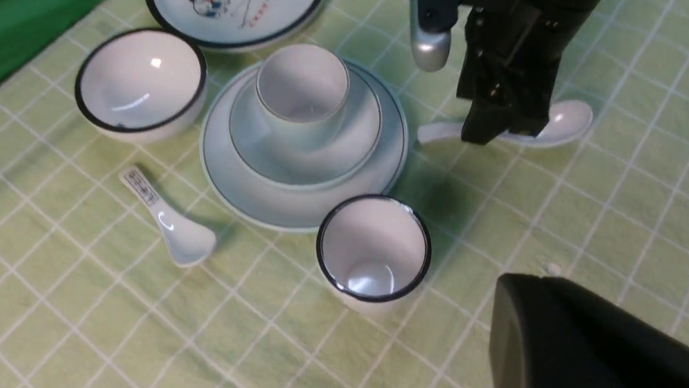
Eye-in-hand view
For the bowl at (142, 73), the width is 0.114 metres.
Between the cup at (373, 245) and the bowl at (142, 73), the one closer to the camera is the cup.
